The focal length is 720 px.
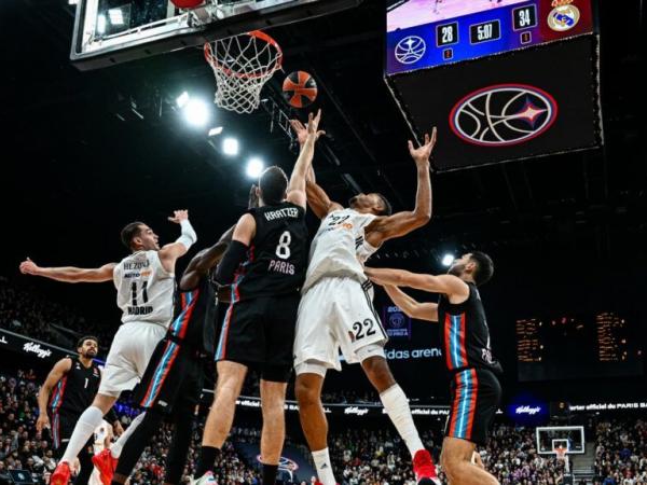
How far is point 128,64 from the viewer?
44.6ft

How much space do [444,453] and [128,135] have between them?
13513mm

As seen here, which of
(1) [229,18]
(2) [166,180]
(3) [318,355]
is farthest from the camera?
(2) [166,180]

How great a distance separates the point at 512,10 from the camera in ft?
26.5

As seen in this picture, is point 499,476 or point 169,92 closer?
point 169,92

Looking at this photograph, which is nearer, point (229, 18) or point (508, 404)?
point (229, 18)

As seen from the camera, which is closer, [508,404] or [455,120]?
[455,120]

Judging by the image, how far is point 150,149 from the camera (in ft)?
57.0

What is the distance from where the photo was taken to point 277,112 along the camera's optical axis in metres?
15.2

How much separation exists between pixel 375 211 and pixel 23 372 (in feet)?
58.5

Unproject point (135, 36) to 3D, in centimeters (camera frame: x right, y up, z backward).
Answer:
(-182, 200, -697)

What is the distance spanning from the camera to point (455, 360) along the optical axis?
202 inches

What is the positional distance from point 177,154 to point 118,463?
1406cm

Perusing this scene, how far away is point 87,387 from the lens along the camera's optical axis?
26.3 feet

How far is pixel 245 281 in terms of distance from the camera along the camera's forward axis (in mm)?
4291

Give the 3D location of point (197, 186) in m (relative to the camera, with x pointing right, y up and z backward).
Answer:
(-3.35, 1.48, -19.21)

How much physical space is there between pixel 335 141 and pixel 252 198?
11.9 metres

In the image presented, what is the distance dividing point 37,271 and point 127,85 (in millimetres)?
8972

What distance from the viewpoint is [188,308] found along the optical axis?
489 centimetres

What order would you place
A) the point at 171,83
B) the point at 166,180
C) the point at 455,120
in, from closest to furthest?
the point at 455,120 → the point at 171,83 → the point at 166,180

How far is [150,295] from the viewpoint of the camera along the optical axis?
5.38m

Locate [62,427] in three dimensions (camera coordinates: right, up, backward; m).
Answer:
(-2.83, -2.00, -7.78)

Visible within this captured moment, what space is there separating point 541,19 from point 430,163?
4445mm
